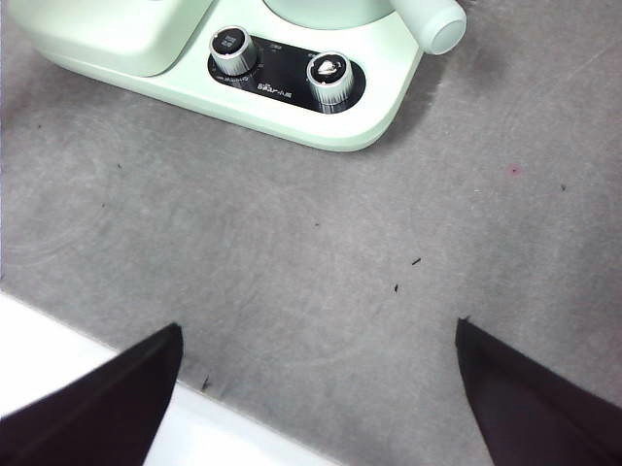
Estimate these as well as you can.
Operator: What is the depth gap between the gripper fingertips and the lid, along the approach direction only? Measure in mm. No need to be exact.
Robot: Roughly 272 millimetres ahead of the tips.
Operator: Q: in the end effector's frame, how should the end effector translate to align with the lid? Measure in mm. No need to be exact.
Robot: 144 millimetres left and 89 millimetres up to line up with the lid.
